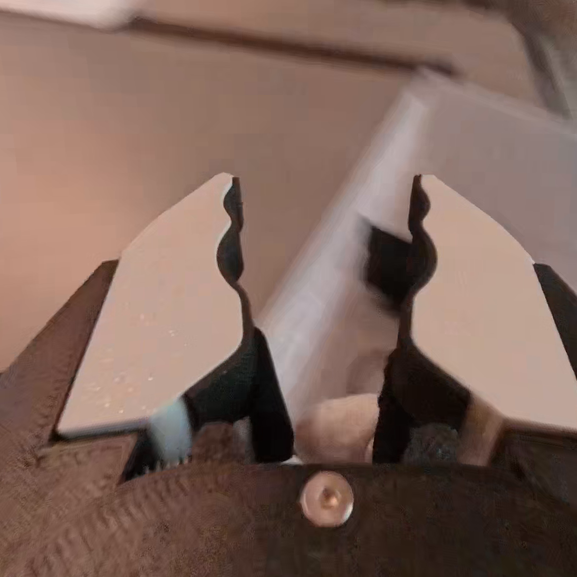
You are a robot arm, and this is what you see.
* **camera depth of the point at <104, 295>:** 88 millimeters.
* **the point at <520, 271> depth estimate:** 86 millimeters.
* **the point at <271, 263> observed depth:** 345 millimeters.
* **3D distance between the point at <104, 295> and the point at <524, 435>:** 76 millimeters.
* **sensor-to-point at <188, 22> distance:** 504 millimeters.
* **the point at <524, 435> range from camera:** 64 millimeters.
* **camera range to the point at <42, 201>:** 368 millimeters.
